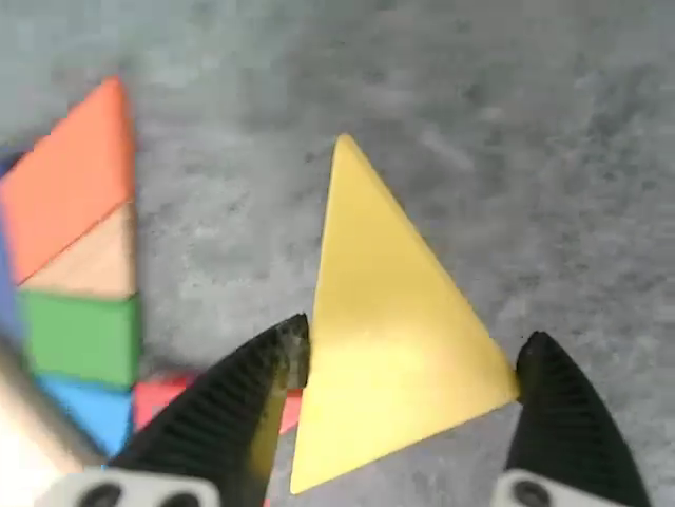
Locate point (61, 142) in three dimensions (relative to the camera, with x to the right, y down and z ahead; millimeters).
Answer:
(-81, -32, 144)

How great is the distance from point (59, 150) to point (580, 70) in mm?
149

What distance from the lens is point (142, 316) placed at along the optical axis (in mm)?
172

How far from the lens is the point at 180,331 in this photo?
173mm

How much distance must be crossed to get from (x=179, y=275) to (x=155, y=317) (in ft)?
0.068

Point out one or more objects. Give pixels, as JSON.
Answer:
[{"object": "yellow triangle", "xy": [391, 318]}]

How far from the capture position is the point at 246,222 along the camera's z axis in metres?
0.153

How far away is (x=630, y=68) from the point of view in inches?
4.89

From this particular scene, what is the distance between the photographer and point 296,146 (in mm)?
141

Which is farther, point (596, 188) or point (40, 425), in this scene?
point (40, 425)

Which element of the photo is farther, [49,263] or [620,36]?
[49,263]

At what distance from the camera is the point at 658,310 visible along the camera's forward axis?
15.2 cm

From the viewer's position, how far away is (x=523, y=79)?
128mm

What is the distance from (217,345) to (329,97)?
9.7 cm

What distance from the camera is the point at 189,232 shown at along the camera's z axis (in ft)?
0.514

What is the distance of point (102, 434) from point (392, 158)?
0.511ft

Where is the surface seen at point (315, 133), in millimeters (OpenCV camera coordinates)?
(-5, -33, 139)
